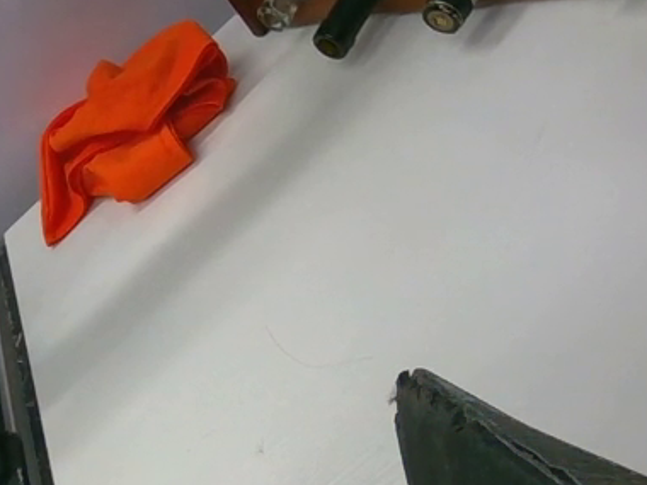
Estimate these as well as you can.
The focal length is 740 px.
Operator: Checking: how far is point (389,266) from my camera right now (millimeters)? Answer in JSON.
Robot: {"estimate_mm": 445}
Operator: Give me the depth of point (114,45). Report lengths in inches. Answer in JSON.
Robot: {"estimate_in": 31.5}
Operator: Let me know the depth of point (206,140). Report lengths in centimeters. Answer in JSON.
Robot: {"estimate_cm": 66.1}
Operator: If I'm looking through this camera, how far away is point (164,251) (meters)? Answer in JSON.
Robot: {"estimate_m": 0.584}
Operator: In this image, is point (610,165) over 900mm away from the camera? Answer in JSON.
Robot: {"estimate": false}
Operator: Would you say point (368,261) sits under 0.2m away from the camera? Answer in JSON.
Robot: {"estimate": false}
